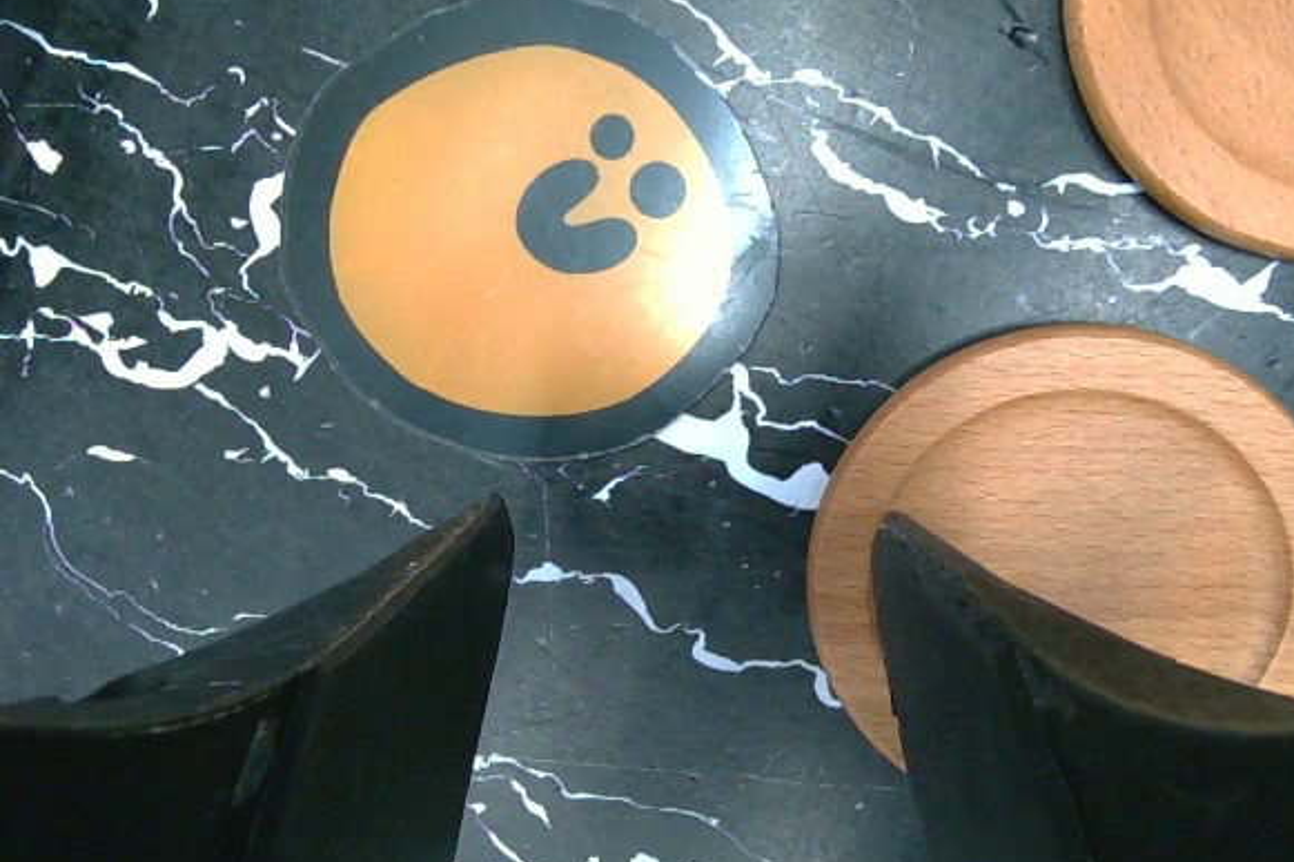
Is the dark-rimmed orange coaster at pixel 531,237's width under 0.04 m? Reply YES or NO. NO
